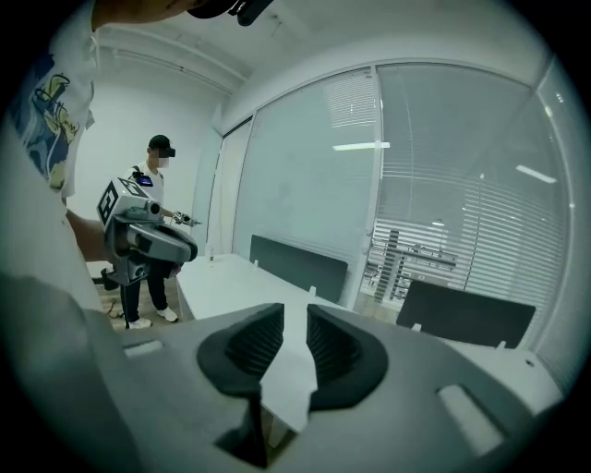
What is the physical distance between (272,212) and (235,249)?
0.634 m

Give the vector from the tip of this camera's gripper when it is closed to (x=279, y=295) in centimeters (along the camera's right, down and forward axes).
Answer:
(-8.5, 27.9, 61.5)

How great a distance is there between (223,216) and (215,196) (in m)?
0.450

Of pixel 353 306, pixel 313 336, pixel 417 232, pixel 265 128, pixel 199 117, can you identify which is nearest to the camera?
pixel 313 336

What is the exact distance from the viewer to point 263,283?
32.46 inches

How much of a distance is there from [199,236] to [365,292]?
7.233 feet

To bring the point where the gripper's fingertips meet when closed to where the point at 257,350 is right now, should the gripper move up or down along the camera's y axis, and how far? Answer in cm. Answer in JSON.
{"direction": "down", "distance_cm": 2.0}

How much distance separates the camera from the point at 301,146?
0.914m

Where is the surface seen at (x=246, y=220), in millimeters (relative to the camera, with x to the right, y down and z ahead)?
(-467, -131, 1255)

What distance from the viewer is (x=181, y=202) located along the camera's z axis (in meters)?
1.620

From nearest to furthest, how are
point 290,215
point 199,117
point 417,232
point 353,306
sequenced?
1. point 417,232
2. point 353,306
3. point 290,215
4. point 199,117

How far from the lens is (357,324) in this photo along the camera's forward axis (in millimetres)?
73

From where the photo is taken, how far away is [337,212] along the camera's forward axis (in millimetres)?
759

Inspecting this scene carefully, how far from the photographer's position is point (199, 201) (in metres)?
1.789

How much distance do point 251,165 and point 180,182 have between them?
4.040ft

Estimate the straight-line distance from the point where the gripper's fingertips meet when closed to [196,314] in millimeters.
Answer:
566

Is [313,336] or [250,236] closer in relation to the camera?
[313,336]

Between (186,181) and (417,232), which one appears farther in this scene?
(186,181)

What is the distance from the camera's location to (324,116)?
804 mm

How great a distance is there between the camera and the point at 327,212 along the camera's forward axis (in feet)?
2.609

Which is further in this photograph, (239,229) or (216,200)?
(216,200)

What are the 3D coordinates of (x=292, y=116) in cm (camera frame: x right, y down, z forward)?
(-3.4, -99.4, 97.7)

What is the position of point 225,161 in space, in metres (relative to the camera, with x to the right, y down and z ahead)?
(-0.988, -1.026, 1.708)

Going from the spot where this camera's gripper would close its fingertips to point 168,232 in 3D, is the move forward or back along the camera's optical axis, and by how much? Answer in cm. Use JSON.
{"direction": "forward", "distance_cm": 5.8}

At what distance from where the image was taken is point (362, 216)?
2.224 feet

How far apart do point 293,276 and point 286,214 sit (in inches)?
16.69

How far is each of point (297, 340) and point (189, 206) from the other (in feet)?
7.055
